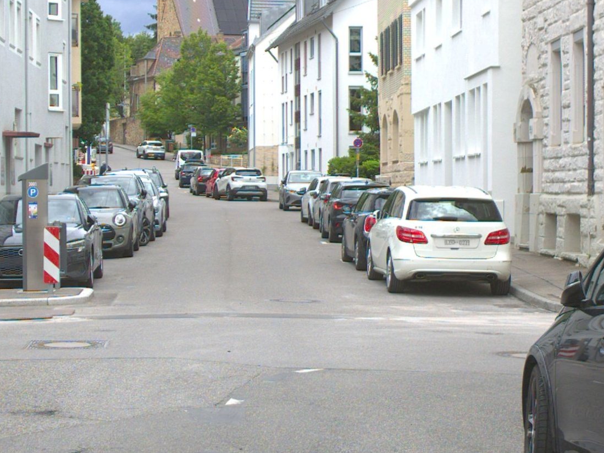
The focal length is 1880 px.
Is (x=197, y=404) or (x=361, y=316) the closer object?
(x=197, y=404)

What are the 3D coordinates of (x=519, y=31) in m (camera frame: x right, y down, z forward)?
(4.65, -4.16, 40.57)

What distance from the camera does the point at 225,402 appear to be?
1414 cm

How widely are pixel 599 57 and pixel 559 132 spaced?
314 centimetres

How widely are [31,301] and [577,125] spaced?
13.0 metres

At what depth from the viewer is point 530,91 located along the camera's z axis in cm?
4057

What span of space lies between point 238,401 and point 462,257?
13.1m

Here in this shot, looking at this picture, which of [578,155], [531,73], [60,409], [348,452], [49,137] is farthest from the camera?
[49,137]

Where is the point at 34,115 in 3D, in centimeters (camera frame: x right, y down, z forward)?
(-741, -307, 5205)

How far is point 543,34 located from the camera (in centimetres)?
3662

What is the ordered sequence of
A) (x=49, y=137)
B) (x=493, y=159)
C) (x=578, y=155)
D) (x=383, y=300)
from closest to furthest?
1. (x=383, y=300)
2. (x=578, y=155)
3. (x=493, y=159)
4. (x=49, y=137)

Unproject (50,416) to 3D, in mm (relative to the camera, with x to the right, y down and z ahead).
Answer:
(-1794, 1351, 13389)

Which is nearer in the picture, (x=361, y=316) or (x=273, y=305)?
(x=361, y=316)

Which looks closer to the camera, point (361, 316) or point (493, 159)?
point (361, 316)

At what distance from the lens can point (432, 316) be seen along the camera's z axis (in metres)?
23.4

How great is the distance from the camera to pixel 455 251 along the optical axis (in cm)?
2695

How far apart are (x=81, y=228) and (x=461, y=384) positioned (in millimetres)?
10378

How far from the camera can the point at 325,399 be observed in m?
14.4

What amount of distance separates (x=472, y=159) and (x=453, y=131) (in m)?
5.31

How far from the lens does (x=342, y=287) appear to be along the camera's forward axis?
1129 inches

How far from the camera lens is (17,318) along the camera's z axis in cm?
2192

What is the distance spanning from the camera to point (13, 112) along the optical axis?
47.1 metres

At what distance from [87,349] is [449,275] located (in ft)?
32.0
